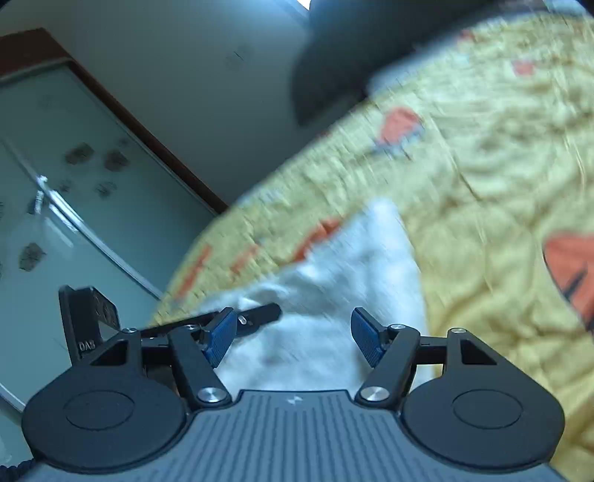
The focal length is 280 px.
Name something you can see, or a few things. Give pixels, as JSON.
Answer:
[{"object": "pants", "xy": [334, 282]}]

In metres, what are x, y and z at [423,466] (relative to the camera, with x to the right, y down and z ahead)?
(0.023, 0.038, 0.033)

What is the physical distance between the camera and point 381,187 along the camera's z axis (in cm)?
32.4

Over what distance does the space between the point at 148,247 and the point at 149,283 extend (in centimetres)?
19.7

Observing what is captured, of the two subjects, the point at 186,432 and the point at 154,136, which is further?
the point at 154,136

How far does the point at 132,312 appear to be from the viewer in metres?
0.932

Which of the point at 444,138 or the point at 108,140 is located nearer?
the point at 444,138

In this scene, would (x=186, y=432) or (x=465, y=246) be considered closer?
(x=186, y=432)

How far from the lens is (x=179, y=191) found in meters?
1.508

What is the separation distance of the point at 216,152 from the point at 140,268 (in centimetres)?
79.4

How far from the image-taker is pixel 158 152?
4.830ft

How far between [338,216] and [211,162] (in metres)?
1.382

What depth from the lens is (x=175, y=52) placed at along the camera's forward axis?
1133mm

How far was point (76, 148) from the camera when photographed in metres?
1.026

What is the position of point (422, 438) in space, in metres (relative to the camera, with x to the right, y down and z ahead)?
(0.024, 0.036, 0.040)

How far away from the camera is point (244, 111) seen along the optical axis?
1326mm

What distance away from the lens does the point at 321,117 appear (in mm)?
1280

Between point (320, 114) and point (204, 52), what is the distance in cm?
71.7
